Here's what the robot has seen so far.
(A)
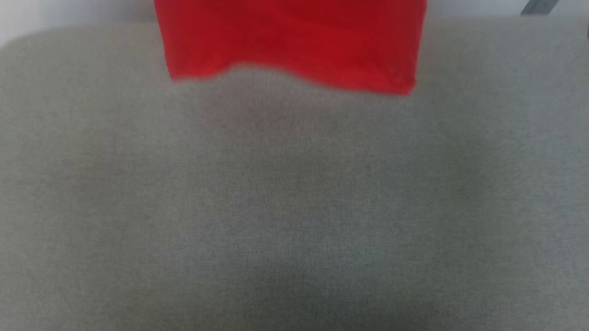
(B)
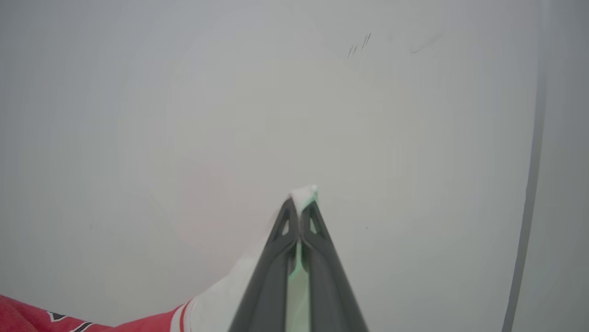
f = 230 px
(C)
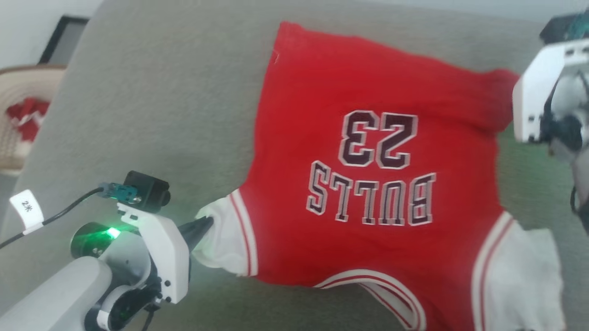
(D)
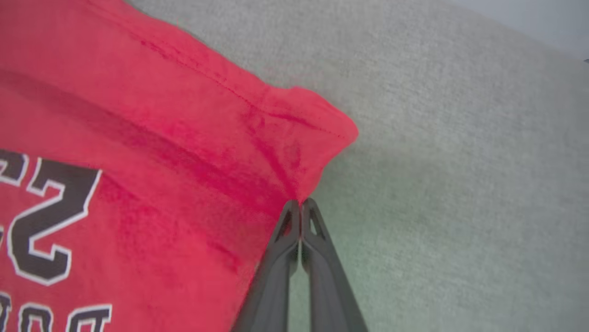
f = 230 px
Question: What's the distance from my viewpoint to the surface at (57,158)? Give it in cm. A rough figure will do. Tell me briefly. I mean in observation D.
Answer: Depth: 14 cm.

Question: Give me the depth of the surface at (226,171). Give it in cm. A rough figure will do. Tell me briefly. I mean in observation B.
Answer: The surface at (226,171) sits about 43 cm away.

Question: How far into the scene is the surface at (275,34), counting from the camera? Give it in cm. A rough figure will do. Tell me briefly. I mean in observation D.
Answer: About 17 cm.

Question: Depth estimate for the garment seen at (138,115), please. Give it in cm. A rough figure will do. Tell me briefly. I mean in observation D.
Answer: Looks like 15 cm.

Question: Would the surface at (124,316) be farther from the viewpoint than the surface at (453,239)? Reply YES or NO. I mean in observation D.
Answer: NO

